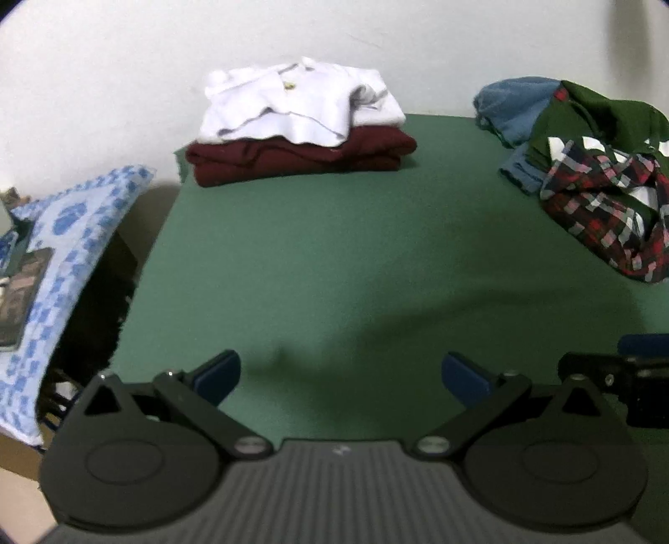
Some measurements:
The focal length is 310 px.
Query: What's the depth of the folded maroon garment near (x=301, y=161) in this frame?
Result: 0.329 metres.
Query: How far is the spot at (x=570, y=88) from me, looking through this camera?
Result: 0.300 metres.
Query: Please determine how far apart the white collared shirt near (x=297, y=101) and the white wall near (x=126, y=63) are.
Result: 0.344 metres.
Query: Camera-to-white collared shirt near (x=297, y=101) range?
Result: 0.318 metres.
